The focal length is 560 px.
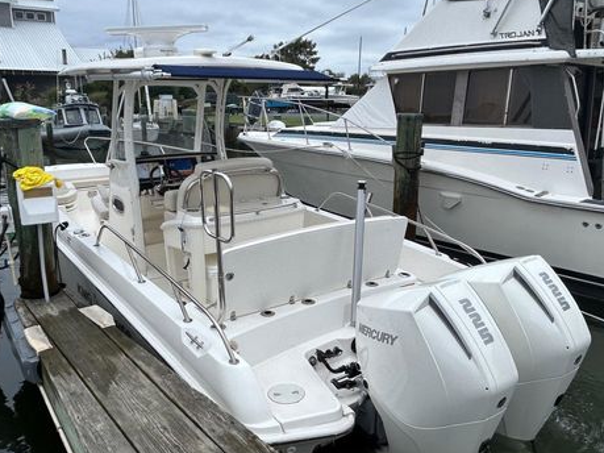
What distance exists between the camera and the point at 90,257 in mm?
4963

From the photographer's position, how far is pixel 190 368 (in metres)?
3.48

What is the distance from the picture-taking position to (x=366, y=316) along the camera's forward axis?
2979 mm

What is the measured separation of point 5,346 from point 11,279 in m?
2.23

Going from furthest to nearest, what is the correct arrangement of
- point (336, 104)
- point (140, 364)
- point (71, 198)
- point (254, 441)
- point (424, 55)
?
point (336, 104) > point (424, 55) > point (71, 198) > point (140, 364) > point (254, 441)

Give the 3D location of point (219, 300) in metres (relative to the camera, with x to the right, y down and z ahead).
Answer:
(-0.54, 0.48, 3.63)

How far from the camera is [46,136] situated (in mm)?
20156

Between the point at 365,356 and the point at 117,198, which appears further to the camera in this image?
the point at 117,198

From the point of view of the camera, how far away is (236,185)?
179 inches

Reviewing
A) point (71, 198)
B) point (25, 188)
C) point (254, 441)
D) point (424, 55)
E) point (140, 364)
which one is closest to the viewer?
point (254, 441)

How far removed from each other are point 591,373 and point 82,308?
459 centimetres

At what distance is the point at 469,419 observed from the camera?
266cm

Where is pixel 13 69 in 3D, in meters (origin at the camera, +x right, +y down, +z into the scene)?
(-15.22, -8.30, 29.93)

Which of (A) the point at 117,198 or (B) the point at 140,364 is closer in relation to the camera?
(B) the point at 140,364

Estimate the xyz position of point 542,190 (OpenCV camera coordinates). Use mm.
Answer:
(2901, -435, 6775)

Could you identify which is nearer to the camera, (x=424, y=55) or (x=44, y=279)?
(x=44, y=279)

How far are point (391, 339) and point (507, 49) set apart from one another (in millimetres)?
5608

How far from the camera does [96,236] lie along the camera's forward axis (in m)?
5.11

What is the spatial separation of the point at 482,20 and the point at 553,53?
52.8 inches

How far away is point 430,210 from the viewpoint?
7.72 m

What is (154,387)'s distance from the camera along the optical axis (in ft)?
11.0

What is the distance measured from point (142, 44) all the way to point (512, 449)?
4250mm

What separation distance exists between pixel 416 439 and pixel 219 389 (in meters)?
1.10
